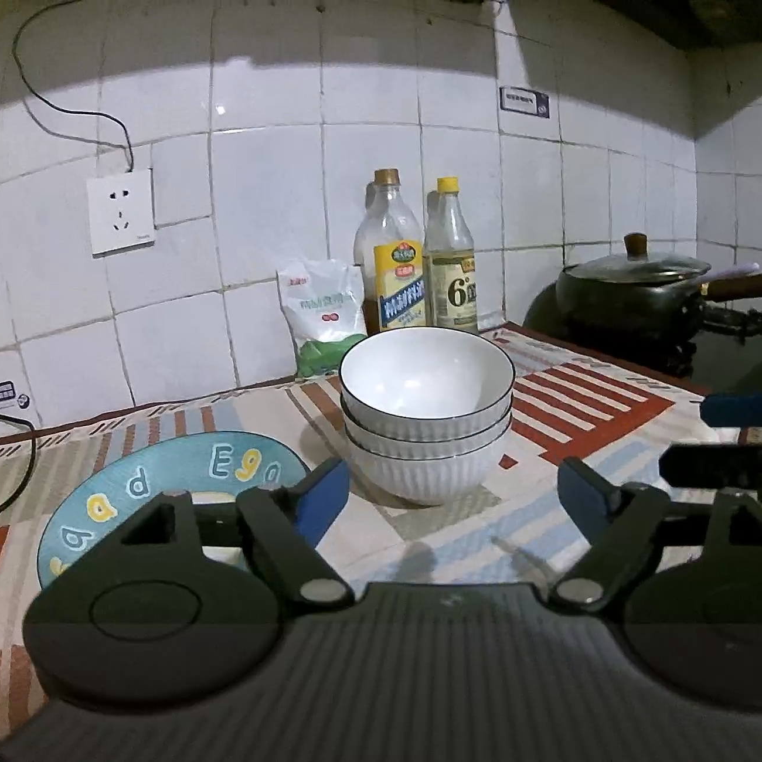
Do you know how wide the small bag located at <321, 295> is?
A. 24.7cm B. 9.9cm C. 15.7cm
B
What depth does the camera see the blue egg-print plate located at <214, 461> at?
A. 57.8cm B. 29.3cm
B
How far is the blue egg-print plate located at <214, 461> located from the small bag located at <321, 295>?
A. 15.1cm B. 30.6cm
B
